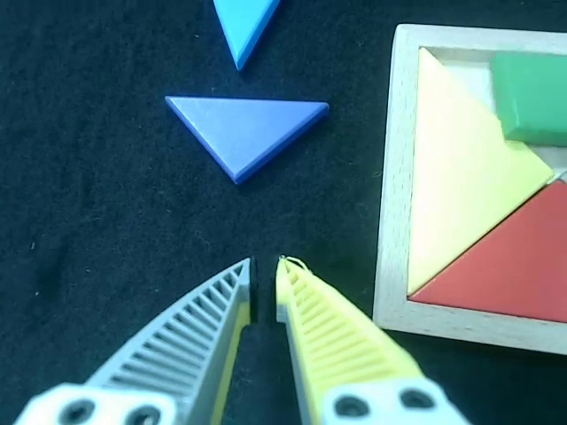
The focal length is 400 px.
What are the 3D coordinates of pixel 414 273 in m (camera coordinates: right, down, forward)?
(0.049, 0.023, 0.141)

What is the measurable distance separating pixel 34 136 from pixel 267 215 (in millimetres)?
106

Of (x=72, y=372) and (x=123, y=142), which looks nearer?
(x=72, y=372)

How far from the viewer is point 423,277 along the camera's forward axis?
140 millimetres

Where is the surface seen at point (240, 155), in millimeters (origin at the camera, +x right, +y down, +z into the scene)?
(-13, -20, 152)

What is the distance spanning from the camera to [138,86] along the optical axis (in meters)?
0.173

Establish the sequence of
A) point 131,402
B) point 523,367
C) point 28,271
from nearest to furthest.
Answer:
1. point 131,402
2. point 523,367
3. point 28,271

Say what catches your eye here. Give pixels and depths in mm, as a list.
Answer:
- light blue triangle (244,21): 168 mm

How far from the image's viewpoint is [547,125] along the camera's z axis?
14.4 centimetres

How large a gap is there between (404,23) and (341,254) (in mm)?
101

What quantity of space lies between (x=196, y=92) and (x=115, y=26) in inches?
2.05

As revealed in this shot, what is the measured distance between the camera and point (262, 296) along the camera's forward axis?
0.148 m

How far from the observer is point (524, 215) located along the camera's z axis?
0.466 ft

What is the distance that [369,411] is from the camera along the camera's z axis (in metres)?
0.068

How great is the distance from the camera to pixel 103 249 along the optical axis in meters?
0.157

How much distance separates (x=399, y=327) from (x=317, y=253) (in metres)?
0.037

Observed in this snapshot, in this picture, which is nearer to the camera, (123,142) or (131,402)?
(131,402)

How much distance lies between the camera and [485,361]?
5.34 inches
